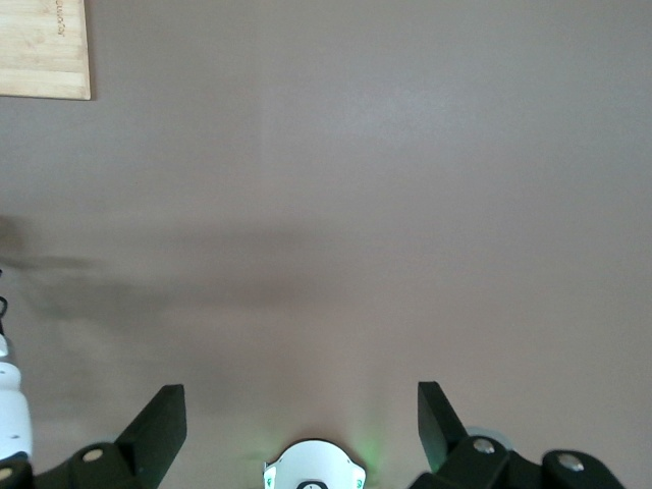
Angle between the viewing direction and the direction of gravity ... 12°
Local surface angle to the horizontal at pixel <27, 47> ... 2°
